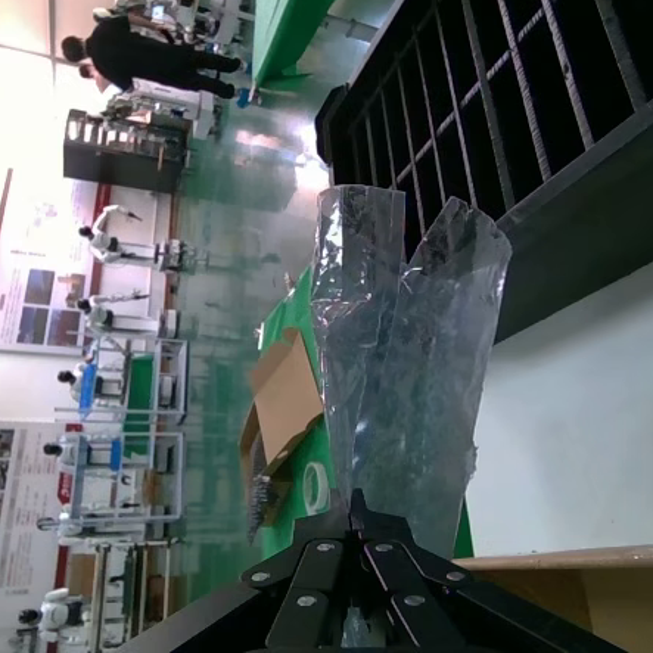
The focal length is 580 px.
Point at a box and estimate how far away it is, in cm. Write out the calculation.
Position in the image: (285, 413)
Opposite edges: (267, 524), (295, 328)
Size in the image = sqrt((295 - 267)^2 + (524 - 328)^2) = 198 px
Real size ≈ 43.8 cm
Distance = focal length * real size / size in the image = 580 * 43.8 / 198 = 128.3 cm
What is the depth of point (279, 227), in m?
4.07
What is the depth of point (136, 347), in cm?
704.2
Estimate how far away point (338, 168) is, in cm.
71.2
